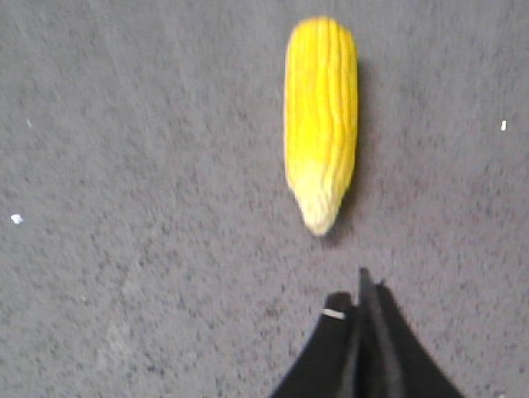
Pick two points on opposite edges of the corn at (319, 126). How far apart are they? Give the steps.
Actual span ≈ 4.4 cm
Edge pixels: (285, 126), (356, 126)
Span in pixels = 356 - 285 = 71 px
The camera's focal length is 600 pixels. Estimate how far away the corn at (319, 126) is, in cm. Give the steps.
Depth = focal length × actual span / span in pixels = 600 × 4.4 / 71 = 37.2 cm
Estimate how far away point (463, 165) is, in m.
0.396
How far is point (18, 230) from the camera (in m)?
0.362
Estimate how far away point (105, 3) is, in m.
0.543
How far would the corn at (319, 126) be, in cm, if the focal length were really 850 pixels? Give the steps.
Depth = focal length × actual span / span in pixels = 850 × 4.4 / 71 = 52.7 cm
